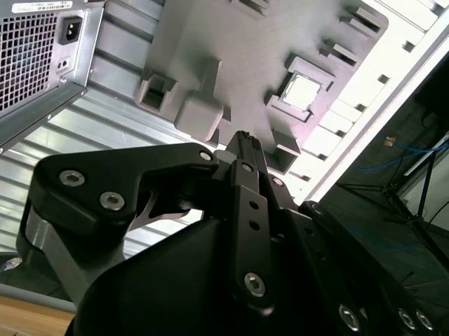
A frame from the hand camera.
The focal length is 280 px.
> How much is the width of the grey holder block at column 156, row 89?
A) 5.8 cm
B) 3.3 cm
B
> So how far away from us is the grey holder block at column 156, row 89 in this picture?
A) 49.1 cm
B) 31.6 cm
B
